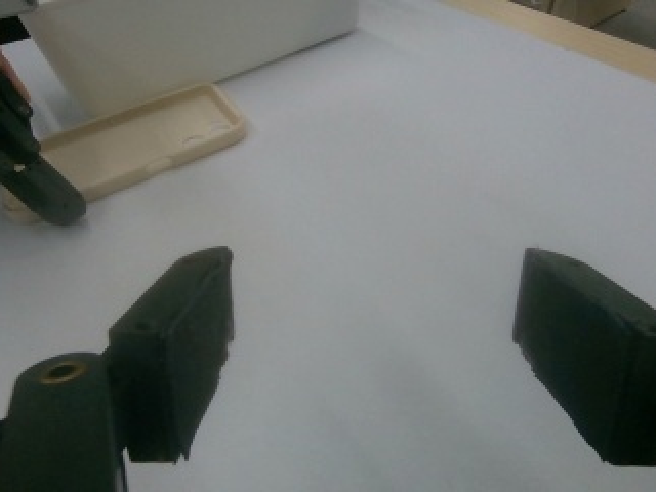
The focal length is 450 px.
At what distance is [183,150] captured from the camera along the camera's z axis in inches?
12.20

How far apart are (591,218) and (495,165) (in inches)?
2.64

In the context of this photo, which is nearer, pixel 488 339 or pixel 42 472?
pixel 42 472

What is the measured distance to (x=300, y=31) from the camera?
39.2 cm

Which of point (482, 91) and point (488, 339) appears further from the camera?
point (482, 91)

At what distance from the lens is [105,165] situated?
12.59 inches

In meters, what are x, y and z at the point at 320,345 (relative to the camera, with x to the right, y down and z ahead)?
(-0.003, 0.048, 0.216)

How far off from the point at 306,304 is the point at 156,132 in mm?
199

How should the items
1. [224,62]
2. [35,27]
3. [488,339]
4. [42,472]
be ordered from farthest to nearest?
1. [224,62]
2. [35,27]
3. [488,339]
4. [42,472]

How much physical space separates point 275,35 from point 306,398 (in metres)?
0.31

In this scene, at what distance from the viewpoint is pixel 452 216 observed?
26.4 centimetres

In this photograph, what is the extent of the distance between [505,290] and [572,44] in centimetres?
33.2

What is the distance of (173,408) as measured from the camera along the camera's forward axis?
0.223 feet

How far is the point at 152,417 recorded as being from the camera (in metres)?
0.07

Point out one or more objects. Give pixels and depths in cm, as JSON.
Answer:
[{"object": "case", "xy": [142, 132], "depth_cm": 34.1}]

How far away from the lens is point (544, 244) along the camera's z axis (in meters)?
0.24

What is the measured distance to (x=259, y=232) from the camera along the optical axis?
0.27 metres

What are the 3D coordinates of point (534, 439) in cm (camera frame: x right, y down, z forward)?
(8.4, 7.9, 17.9)
